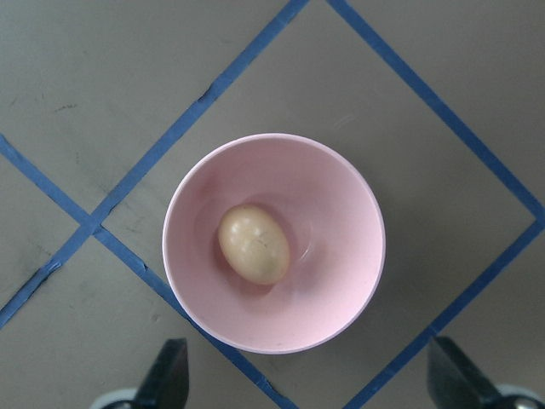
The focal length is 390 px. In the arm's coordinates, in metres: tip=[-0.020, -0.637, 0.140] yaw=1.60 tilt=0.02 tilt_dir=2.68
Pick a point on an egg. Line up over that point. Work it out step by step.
Egg: pixel (254, 245)
Where the gripper would land: (289, 269)
Offset right in the image ≈ -0.025 m
Offset up in the image ≈ 0.023 m
Image right, in the arm's axes = (cos(yaw), sin(yaw)) = (cos(1.60), sin(1.60)) = (-0.029, 1.000)
Image up, in the arm's axes = (-sin(yaw), cos(yaw)) = (-1.000, -0.029)
Move = offset right * image right + offset up * image up = -0.025 * (-0.029, 1.000) + 0.023 * (-1.000, -0.029) = (-0.022, -0.026) m
New position = tip + move = (-0.020, -0.637) + (-0.022, -0.026) = (-0.042, -0.663) m
Length of the move = sqrt((-0.022)^2 + (-0.026)^2) = 0.034 m
Already lined up (within 0.02 m)? 0.034 >= 0.02, so no
